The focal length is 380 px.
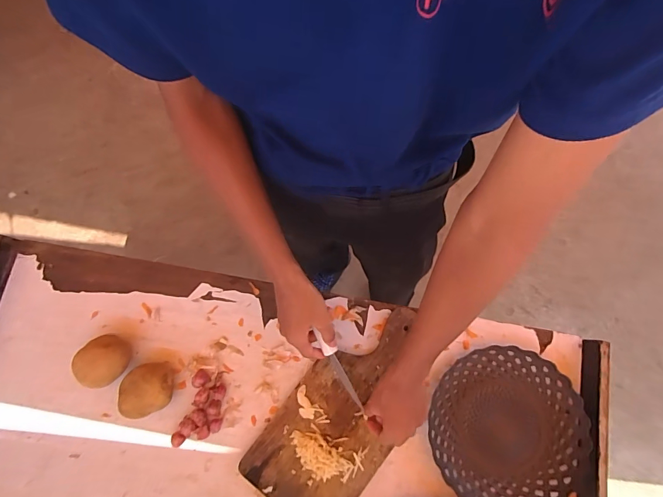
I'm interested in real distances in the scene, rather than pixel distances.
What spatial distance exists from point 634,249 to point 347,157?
1.60m

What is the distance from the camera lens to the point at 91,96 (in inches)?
62.61

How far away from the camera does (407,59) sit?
245 millimetres

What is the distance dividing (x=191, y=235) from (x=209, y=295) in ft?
2.83

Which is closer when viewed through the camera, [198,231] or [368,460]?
[368,460]

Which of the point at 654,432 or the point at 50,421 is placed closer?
the point at 50,421

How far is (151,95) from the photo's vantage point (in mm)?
1508

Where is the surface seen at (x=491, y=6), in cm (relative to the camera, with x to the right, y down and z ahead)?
(8.7, -13.2, 20.7)

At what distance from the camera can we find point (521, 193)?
258 millimetres

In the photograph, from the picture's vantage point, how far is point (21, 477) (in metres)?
0.56

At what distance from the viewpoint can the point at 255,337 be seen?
61.3cm

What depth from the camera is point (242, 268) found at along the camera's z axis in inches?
54.32

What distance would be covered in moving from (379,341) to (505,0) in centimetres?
48.9

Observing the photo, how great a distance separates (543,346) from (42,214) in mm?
1731

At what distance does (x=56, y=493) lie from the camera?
562 millimetres

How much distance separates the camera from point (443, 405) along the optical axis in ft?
1.93

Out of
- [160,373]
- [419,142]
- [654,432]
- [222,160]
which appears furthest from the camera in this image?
[654,432]

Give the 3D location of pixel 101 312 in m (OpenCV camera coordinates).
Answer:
(-0.377, 0.104, 0.622)

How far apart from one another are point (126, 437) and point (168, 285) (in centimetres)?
23.5

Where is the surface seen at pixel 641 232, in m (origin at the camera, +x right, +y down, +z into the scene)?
(1.210, -0.061, 1.481)

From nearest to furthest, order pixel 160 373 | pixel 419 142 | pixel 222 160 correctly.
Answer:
pixel 419 142, pixel 222 160, pixel 160 373

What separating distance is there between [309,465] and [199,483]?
0.17 metres

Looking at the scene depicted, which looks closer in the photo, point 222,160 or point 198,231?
point 222,160
